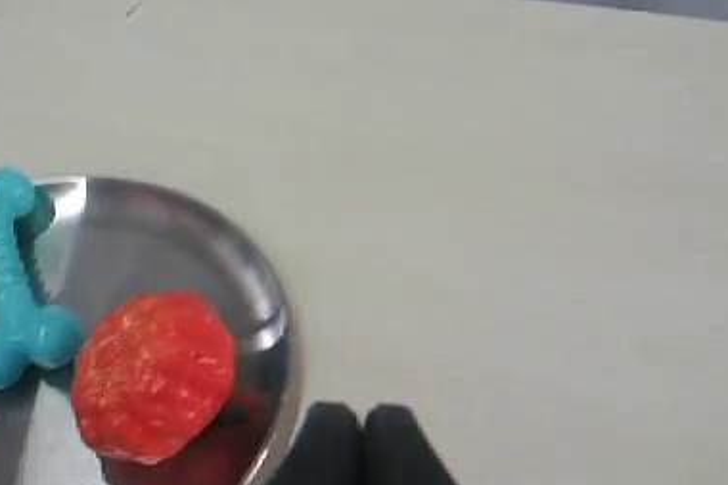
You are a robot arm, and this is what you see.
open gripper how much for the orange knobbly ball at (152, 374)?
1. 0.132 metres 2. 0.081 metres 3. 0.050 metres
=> 2
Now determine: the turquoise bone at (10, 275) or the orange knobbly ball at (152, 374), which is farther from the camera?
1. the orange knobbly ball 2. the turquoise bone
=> 2
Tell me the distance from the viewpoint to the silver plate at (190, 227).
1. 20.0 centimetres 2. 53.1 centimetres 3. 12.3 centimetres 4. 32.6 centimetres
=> 2
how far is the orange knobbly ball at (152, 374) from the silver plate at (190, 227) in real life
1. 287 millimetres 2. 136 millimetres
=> 2
